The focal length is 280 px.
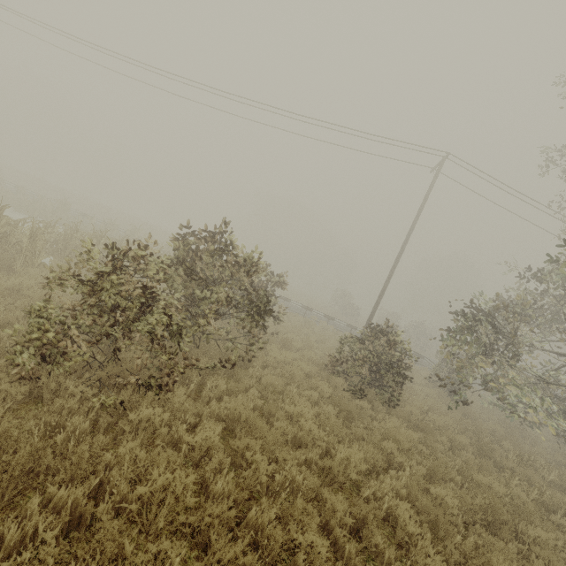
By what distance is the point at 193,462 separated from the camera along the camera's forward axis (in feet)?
14.9

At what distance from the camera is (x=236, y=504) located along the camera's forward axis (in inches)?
155

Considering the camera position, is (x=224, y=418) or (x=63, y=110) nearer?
(x=224, y=418)

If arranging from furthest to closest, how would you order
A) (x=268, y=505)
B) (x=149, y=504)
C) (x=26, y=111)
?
(x=26, y=111) > (x=268, y=505) > (x=149, y=504)

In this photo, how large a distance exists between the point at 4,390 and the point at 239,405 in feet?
12.0

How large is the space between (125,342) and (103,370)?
0.57 m

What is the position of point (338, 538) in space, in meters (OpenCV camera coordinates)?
(0.80, 3.68, 4.09)

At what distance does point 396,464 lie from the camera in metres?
6.55

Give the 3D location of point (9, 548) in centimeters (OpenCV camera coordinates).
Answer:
(-247, 240, 255)

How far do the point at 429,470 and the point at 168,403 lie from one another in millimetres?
6334

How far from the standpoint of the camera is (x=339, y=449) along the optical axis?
18.2 feet

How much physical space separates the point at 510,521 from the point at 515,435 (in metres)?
7.04

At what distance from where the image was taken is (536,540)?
18.9 feet

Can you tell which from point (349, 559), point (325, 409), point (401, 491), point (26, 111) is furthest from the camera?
point (26, 111)

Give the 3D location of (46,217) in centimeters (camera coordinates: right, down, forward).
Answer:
(-1614, -444, 1931)

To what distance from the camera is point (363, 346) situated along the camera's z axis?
9.72 meters

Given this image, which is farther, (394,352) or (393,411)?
(394,352)

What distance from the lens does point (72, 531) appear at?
3037mm

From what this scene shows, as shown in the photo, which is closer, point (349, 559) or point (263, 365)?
point (349, 559)
